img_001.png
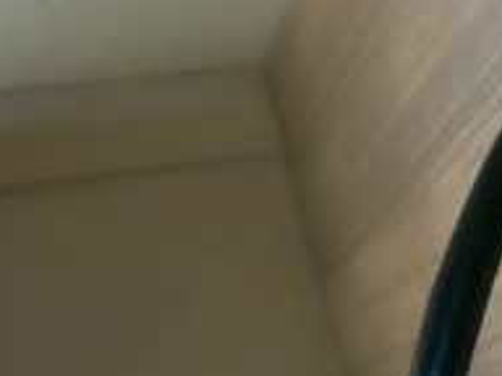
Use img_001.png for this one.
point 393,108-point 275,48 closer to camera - Point 393,108
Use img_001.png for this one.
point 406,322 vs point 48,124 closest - Point 406,322
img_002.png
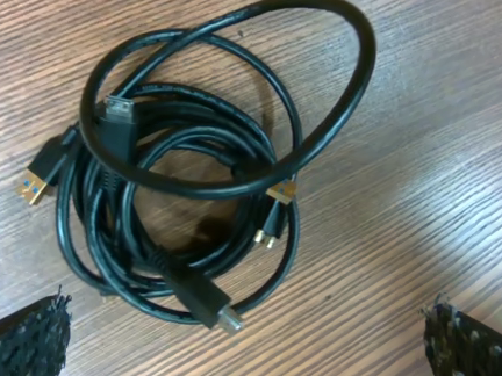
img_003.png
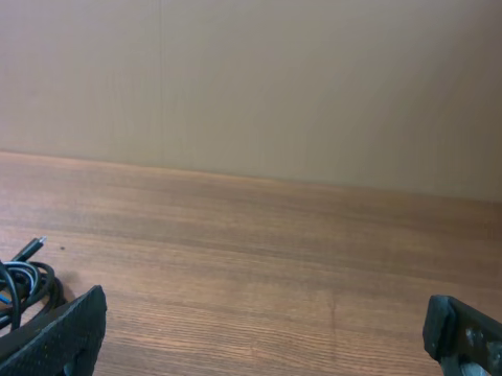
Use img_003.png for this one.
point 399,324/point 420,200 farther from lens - Point 420,200
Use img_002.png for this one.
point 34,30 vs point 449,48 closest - Point 34,30
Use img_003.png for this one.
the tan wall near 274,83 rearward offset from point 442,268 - 152mm
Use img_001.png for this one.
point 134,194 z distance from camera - 971mm
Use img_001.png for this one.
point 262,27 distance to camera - 952mm
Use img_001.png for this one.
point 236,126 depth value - 1011mm
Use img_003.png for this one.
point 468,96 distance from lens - 541mm
